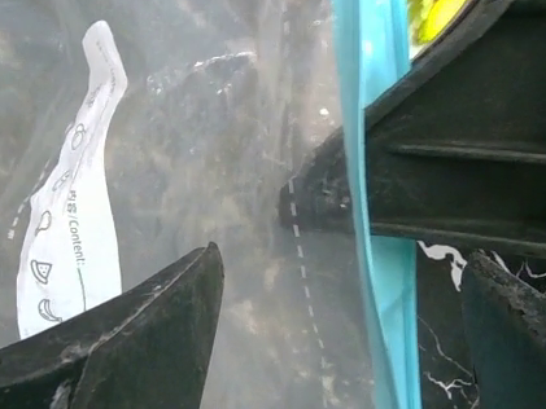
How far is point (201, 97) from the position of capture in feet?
1.205

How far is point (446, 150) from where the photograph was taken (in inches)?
5.23

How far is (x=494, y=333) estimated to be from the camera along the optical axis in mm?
107

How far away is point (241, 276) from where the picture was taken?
37.0 centimetres

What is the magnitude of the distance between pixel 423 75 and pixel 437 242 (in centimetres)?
4.3

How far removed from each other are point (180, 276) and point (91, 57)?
10.64 inches

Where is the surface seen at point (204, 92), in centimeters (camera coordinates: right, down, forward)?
(-4.3, -7.2, 36.8)

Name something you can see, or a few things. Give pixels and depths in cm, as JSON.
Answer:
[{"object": "bag", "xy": [196, 108], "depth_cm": 36.7}]

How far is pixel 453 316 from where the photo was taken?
0.428 metres

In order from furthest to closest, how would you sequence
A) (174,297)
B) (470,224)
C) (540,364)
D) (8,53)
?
1. (8,53)
2. (470,224)
3. (174,297)
4. (540,364)

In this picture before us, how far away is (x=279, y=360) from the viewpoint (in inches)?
14.56

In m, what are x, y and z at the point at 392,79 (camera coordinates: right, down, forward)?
(0.030, -0.032, 0.138)

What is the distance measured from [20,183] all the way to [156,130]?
0.082 m

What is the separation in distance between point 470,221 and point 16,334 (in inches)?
10.47

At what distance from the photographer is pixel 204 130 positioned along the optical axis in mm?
366

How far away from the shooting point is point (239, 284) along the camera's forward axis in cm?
36.8

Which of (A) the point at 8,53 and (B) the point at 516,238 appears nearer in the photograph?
(B) the point at 516,238

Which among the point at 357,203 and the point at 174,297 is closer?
the point at 174,297
